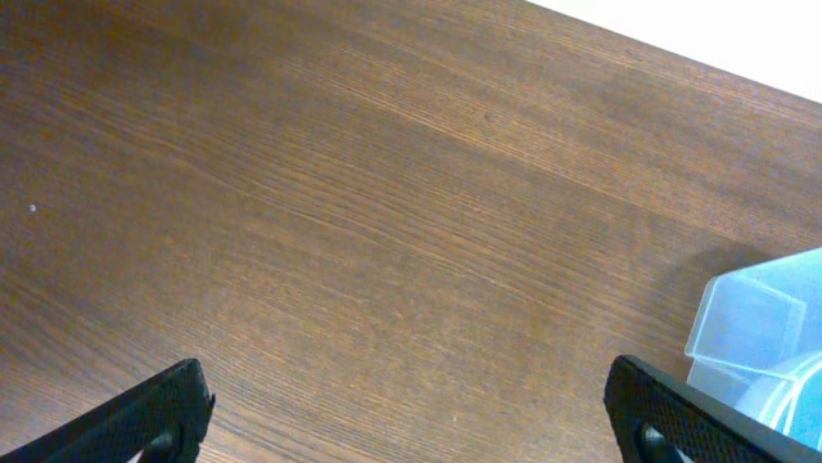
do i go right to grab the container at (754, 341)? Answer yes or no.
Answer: Yes.
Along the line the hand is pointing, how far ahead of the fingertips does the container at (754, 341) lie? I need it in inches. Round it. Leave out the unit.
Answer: 7
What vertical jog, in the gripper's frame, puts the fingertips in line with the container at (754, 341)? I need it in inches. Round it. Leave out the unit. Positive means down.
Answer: 5
